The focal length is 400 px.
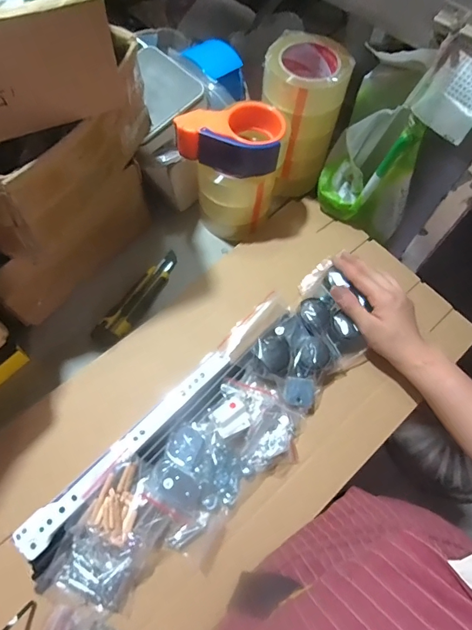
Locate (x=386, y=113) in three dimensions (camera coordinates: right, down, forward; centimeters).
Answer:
(19.5, -26.0, 52.0)

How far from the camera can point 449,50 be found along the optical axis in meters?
0.434

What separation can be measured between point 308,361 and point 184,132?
33.2 centimetres

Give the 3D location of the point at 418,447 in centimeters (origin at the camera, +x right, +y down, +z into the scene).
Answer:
(55.3, 40.1, 121.8)

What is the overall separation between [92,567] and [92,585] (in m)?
0.016

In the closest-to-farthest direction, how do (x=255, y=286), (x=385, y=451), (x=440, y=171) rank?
(x=255, y=286)
(x=440, y=171)
(x=385, y=451)

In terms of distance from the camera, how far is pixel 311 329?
518mm

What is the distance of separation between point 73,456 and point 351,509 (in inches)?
13.19

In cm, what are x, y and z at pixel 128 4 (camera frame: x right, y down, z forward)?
(-24.3, -70.2, 90.7)

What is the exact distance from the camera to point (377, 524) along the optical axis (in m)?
0.397

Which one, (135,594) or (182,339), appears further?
(182,339)

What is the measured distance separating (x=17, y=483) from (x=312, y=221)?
540 millimetres

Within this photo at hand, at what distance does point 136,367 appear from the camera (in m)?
0.540

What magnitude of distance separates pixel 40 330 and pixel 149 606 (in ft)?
1.171

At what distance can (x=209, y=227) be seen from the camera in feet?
2.131

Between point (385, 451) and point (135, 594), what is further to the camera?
point (385, 451)

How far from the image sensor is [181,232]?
0.644 m

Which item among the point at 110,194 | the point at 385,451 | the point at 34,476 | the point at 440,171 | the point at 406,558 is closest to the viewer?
the point at 406,558

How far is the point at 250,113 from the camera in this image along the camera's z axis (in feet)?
1.734

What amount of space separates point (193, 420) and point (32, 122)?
1.174 ft

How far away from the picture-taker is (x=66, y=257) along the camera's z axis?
504 millimetres

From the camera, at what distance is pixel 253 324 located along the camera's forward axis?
0.527 meters
